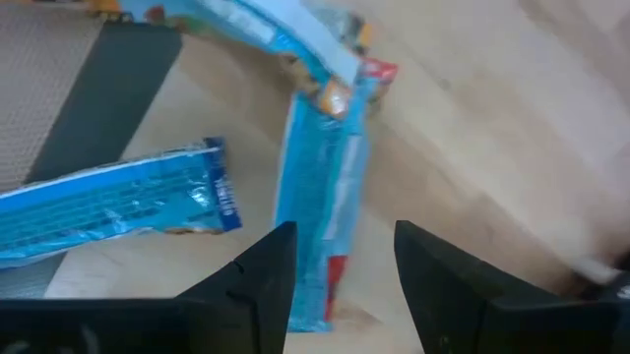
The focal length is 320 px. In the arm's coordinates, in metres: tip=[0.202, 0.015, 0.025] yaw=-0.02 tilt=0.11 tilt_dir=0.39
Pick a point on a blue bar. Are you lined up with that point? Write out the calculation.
Blue bar: pixel (313, 236)
Going straight down, the gripper lands at: (336, 206)
Offset right in the picture ≈ -0.009 m
Offset up in the picture ≈ -0.013 m
Picture right, in the arm's axes = (cos(yaw), sin(yaw)) = (cos(-0.02), sin(-0.02)) = (1.000, -0.020)
Picture up, in the arm's axes = (-sin(yaw), cos(yaw)) = (0.020, 1.000)
Move = offset right × picture right + offset up × picture up = -0.009 × (1.000, -0.020) + (-0.013) × (0.020, 1.000) = (-0.009, -0.013) m
Target = tip + move = (0.202, 0.015) + (-0.009, -0.013) = (0.193, 0.002) m
Length of the move = √((-0.009)² + (-0.013)²) = 0.016 m
Lined up (within 0.02 m)? 0.016 < 0.02, so yes
